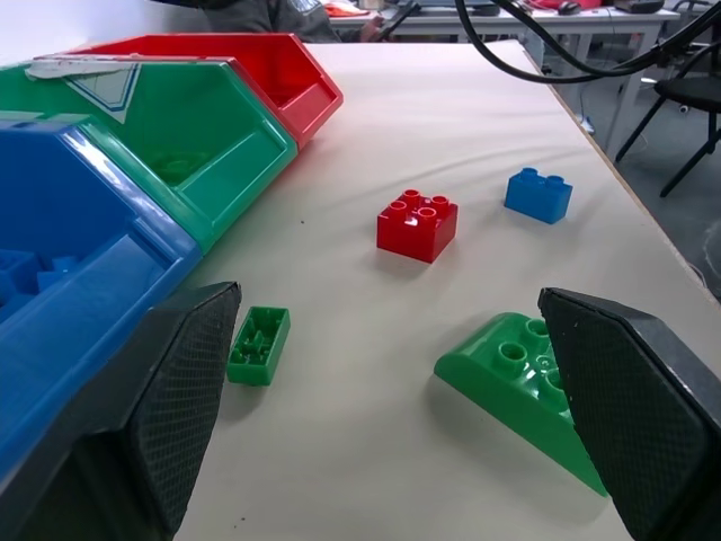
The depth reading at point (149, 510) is 6.2 cm.
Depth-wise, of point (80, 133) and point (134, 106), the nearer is point (80, 133).
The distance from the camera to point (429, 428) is 14.5 cm.
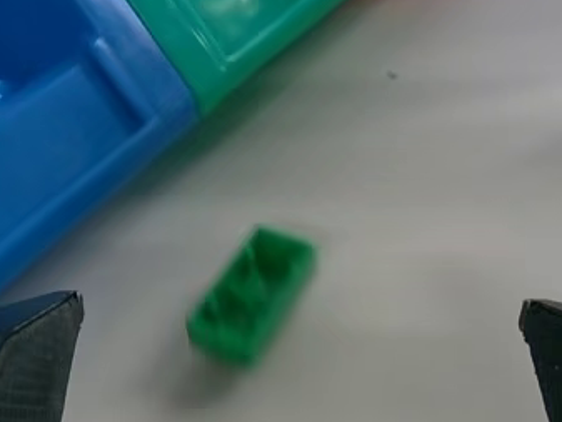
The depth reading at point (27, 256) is 13.7 cm.
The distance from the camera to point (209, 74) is 17.7 cm.
